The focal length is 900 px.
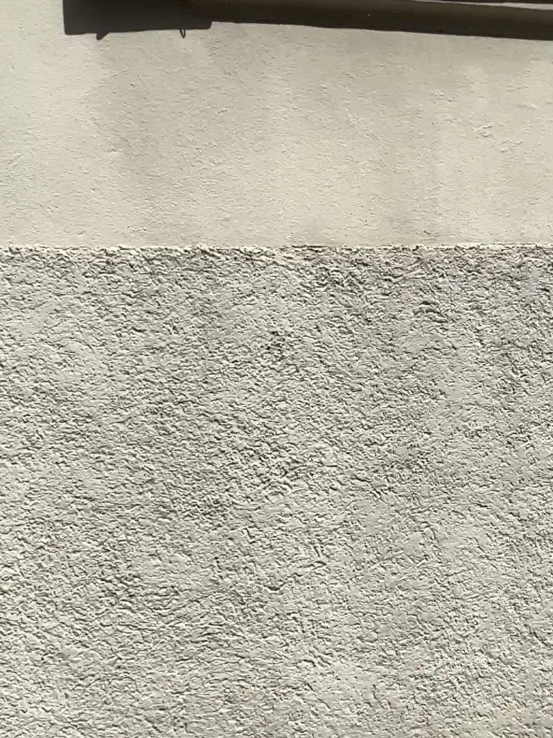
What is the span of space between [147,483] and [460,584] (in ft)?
3.16

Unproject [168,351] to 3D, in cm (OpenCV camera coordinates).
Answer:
(-29, -5, 245)

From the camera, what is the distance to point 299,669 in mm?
2492

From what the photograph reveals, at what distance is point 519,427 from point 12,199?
61.1 inches

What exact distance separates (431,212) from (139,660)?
1494 millimetres

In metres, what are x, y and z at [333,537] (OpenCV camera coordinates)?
(0.16, 0.48, 2.53)

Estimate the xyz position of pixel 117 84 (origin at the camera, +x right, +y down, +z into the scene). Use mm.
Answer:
(-414, -742, 2448)

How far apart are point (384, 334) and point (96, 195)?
2.85 feet

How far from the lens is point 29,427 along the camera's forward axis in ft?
7.77

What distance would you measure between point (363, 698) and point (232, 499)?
695 millimetres

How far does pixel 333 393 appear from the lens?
2.54 metres

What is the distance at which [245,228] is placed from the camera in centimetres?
251

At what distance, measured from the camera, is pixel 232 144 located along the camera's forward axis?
2.51 meters

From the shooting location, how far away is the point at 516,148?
2684 mm

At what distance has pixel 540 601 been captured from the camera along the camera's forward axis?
2.66 meters

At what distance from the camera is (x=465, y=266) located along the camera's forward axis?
2.64m

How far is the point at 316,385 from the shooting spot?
8.30 feet

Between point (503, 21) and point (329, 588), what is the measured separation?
5.63ft
